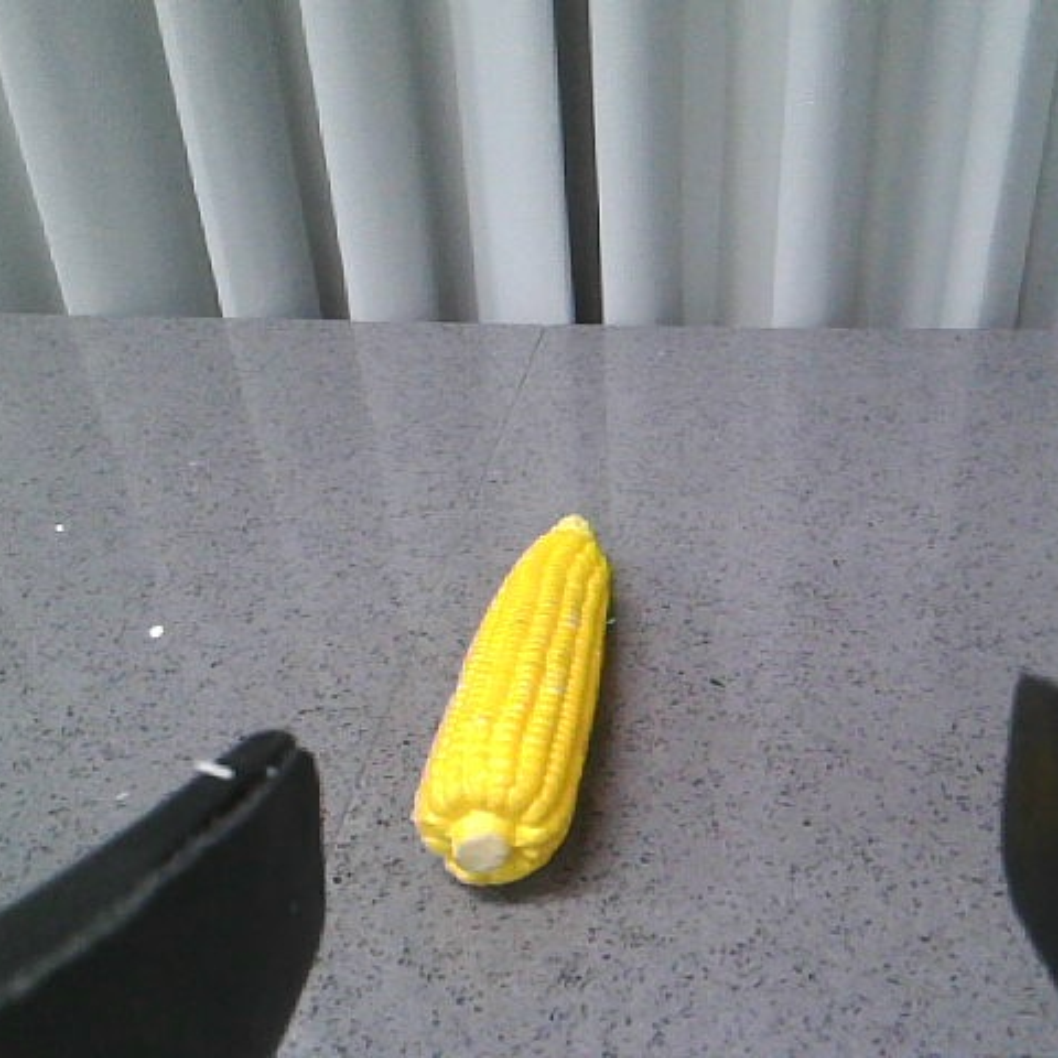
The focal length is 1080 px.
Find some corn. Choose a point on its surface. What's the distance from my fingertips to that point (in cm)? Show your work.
Where the fingertips would meet: at (675, 801), depth ~ 11.7 cm
Corn: at (494, 799), depth ~ 31.4 cm
Forward = object depth - fingertip depth = 31.4 - 11.7 = 19.7 cm
Right of the fingertips ~ -4.7 cm
Down from the fingertips ~ 5.3 cm
Total distance = sqrt(forward**2 + right**2 + down**2) = sqrt(19.7**2 + (-4.7)**2 + 5.3**2) = 20.9 cm
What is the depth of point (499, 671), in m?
0.35
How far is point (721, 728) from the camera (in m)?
0.40
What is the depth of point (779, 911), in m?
0.33
